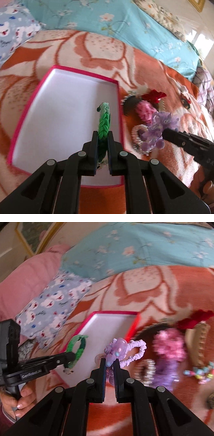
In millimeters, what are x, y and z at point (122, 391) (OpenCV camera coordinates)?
(12, 47, 66)

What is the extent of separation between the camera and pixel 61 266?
2.096 feet

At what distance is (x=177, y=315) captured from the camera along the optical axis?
0.257 meters

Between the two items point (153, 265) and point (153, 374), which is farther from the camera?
point (153, 265)

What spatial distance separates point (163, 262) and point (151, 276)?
0.107m

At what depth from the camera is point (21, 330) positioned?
433mm

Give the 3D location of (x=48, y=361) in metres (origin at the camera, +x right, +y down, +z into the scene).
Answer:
(-0.093, 0.050, 0.136)

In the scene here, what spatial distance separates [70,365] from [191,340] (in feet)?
0.855

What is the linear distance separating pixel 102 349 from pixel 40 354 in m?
0.402

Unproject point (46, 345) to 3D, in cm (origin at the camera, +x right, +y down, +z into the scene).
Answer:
(-33.0, 8.8, 47.6)

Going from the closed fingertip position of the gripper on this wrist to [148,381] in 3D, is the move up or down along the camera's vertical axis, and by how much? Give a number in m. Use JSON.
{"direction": "down", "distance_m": 0.052}

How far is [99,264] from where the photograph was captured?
1.705 ft

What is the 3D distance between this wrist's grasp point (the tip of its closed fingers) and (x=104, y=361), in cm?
1.5

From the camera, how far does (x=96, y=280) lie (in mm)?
637

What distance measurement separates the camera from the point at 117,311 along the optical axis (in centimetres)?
34.9

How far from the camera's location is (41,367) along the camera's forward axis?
0.378ft

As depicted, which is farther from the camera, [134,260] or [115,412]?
[134,260]

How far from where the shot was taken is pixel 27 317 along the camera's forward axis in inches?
16.93

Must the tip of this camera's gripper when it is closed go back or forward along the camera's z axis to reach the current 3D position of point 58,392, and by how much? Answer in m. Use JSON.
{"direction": "back", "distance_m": 0.069}

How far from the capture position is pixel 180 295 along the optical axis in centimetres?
28.4

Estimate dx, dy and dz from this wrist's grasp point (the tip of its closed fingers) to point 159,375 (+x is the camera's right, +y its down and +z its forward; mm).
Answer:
(93, 40, 27)

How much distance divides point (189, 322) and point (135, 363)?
0.168 metres

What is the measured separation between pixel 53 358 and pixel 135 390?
14.7 cm

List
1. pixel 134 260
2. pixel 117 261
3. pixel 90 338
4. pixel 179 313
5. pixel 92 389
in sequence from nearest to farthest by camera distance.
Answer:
1. pixel 92 389
2. pixel 179 313
3. pixel 90 338
4. pixel 134 260
5. pixel 117 261

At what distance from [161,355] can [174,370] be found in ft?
0.161

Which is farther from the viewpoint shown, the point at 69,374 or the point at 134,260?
the point at 134,260

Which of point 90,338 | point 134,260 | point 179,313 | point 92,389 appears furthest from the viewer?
point 134,260
